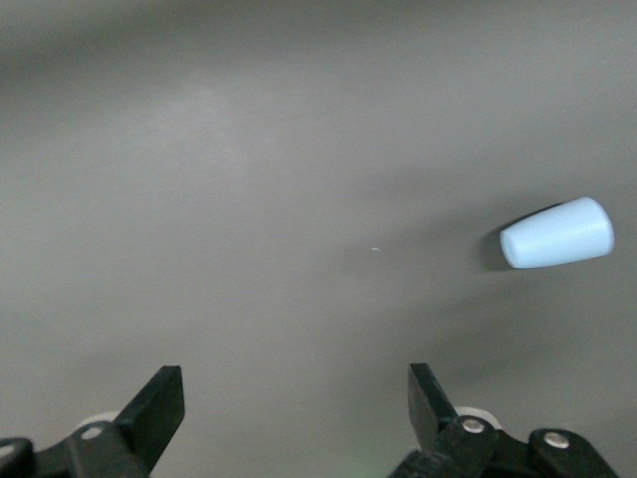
Exceeds 4 inches in width: the cup located at (556, 232)? Return a boolean. -> False
Quick one: depth of the cup located at (556, 232)? A rough figure will do. -> ~18 inches
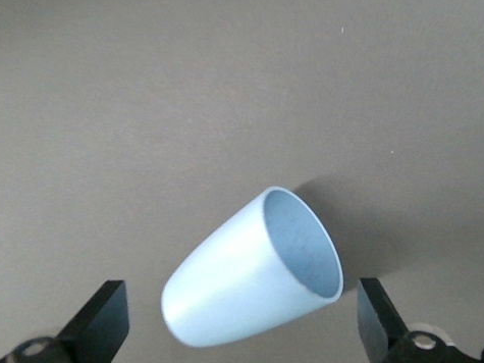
Quick one: depth of the cup located at (246, 284)? A rough figure will do. -> ~8 inches
